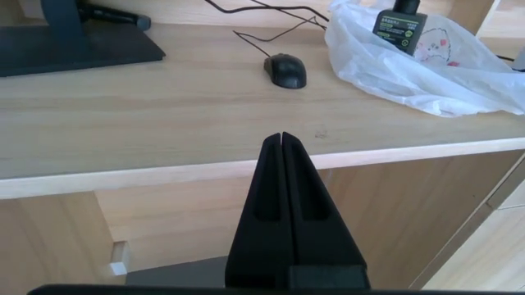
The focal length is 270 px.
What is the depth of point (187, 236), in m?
1.044
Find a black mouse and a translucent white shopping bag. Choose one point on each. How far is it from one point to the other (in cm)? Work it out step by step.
Black mouse: at (286, 70), depth ≈ 37.6 cm
Translucent white shopping bag: at (426, 66), depth ≈ 34.1 cm
Difference in the image plane ≈ 18.1 cm
Depth difference = 37.6 − 34.1 = 3.5 cm
Straight-line distance = √(difference in the image plane² + depth difference²) = √(18.1² + 3.5²) = 18.4 cm
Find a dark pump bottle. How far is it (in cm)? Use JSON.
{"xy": [400, 29], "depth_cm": 39.6}
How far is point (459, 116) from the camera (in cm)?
35.2
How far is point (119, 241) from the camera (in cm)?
96.1
